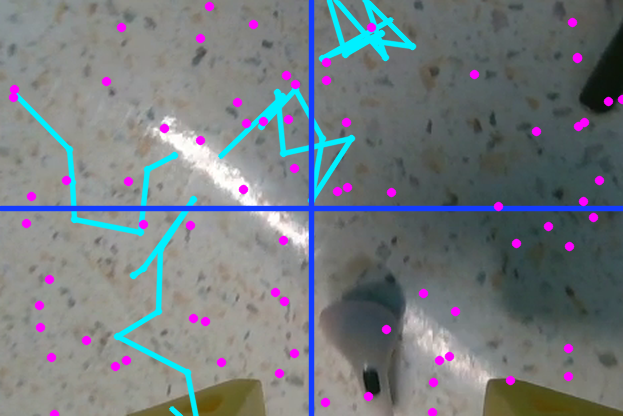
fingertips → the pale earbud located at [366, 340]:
1.5 cm
